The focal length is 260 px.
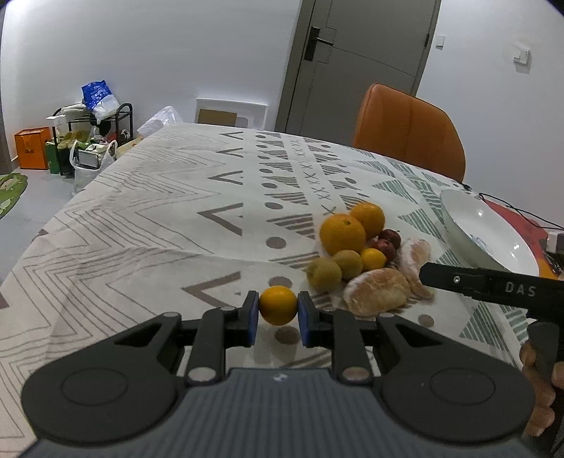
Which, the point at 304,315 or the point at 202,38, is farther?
the point at 202,38

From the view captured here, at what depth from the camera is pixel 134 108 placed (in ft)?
4.69

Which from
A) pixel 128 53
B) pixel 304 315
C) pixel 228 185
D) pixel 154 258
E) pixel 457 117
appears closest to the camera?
pixel 304 315

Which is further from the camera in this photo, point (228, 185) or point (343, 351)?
point (228, 185)

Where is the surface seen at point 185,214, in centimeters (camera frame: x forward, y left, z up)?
(23.9, 9.0, 2.1)

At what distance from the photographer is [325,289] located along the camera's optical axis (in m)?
0.20

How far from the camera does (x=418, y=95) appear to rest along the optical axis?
1427 mm

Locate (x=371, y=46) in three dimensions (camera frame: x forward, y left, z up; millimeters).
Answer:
(1260, -572, 1191)

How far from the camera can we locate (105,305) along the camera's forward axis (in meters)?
0.15

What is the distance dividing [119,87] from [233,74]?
0.80 meters

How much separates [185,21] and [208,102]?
23.16 inches

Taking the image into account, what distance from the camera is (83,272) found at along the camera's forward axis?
0.536 ft

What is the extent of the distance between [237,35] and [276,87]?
1.411ft

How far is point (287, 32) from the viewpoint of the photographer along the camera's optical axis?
4.011 feet

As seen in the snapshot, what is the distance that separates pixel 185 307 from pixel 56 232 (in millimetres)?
157

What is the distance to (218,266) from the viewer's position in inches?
7.98

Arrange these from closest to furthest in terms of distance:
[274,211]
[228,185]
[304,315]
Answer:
[304,315]
[274,211]
[228,185]

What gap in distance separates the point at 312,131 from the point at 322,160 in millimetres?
1352

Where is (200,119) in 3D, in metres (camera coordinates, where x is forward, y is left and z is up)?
(1.500, 0.508, 0.735)

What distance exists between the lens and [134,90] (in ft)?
4.45

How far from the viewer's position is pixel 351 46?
1.27 meters

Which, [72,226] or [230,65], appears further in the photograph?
[230,65]

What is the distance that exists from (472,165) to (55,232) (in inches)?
57.77
